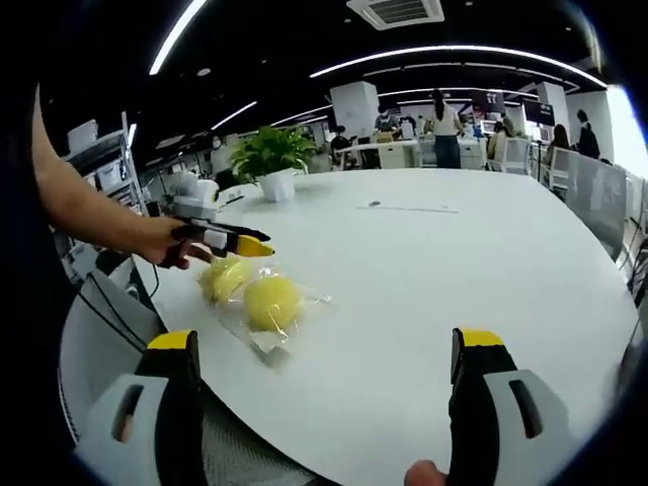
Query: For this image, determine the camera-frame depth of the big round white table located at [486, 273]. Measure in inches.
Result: roughly 10 inches
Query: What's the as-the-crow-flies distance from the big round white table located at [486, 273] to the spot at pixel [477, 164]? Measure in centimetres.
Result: roughly 304 centimetres
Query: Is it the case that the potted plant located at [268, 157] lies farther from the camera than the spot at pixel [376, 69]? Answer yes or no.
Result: no
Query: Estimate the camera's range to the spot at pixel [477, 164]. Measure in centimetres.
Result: roughly 234 centimetres
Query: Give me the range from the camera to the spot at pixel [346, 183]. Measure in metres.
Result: roughly 0.96 metres
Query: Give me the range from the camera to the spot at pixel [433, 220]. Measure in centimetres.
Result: roughly 46 centimetres
